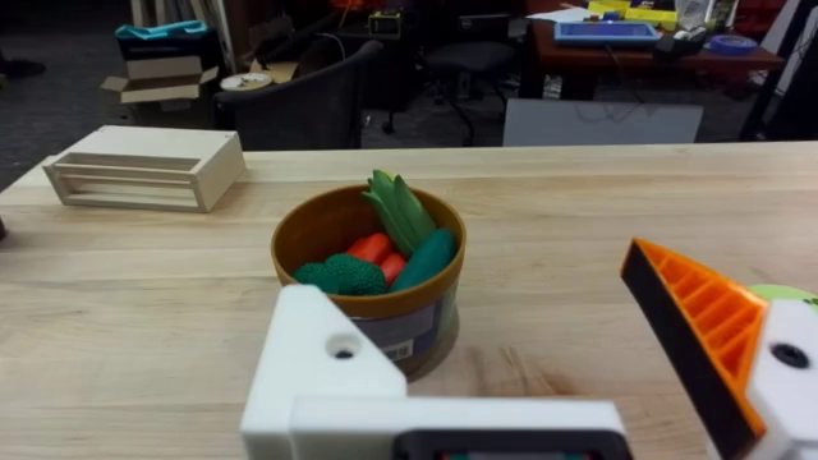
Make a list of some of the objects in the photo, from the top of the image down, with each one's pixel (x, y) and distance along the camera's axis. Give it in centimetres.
- blue tablet: [573, 33]; 139.9 cm
- blue tape roll: [727, 45]; 134.9 cm
- black office chair: [476, 46]; 252.2 cm
- cardboard box: [168, 92]; 257.7 cm
- black office chair: [321, 109]; 109.1 cm
- white board: [528, 122]; 157.2 cm
- wooden box: [113, 166]; 55.2 cm
- red toy tomato: [375, 248]; 37.3 cm
- green toy cucumber: [436, 252]; 33.3 cm
- red toy tomato: [393, 265]; 36.7 cm
- green toy broccoli: [343, 274]; 32.1 cm
- light green plate: [767, 291]; 39.0 cm
- brown bucket: [416, 327]; 30.9 cm

